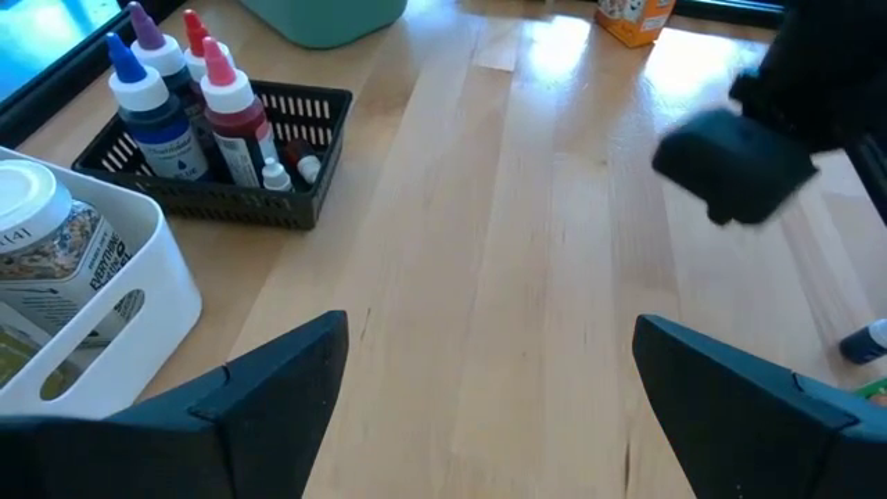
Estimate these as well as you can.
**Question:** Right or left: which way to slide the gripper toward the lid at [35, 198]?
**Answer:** left

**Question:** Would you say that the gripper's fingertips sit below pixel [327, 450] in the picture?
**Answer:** no

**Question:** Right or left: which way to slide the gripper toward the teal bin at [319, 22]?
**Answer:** left

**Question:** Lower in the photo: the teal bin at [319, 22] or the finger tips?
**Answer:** the finger tips

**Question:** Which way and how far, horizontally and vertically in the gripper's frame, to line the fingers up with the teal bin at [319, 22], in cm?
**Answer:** 13.7 cm left; 11.9 cm up

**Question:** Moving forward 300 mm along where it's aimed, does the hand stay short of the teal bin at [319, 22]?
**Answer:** yes

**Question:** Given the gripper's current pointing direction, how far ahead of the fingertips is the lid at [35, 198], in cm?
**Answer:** 8.9 cm

